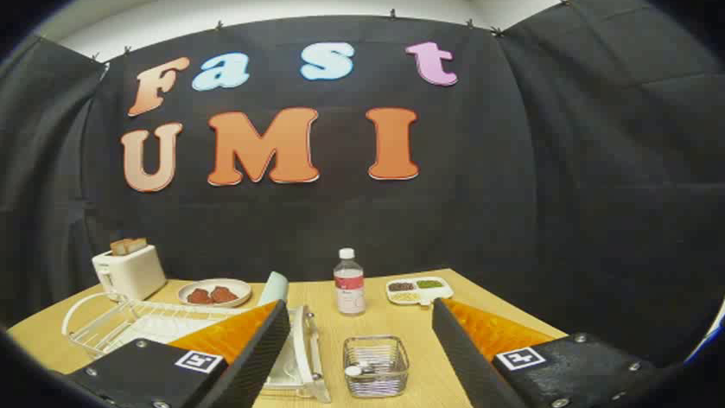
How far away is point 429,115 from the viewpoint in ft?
2.745

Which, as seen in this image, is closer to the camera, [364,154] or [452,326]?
[452,326]

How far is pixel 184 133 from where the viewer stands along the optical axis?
0.758m

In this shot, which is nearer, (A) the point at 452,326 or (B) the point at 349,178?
(A) the point at 452,326

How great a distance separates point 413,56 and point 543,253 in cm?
90.2

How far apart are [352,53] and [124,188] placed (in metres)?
0.960

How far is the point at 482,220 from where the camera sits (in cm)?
86.5

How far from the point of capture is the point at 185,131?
75.8 centimetres

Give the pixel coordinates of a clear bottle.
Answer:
[348,282]

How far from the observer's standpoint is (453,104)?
33.27 inches

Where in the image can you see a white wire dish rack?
[137, 321]

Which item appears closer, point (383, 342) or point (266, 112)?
point (383, 342)

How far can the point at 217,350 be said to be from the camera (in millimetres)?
82

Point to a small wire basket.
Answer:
(376, 366)

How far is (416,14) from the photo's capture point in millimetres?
881

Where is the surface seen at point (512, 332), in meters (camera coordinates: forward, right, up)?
(0.093, 0.063, -0.060)

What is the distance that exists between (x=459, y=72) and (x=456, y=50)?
0.360ft

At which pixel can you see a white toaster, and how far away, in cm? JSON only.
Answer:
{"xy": [129, 270], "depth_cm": 51.3}

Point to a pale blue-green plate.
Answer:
(275, 288)

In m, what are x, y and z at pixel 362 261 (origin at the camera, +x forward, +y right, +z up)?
(0.835, 0.001, -0.198)

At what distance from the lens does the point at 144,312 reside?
475 mm

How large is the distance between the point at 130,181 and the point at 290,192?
1.993 ft
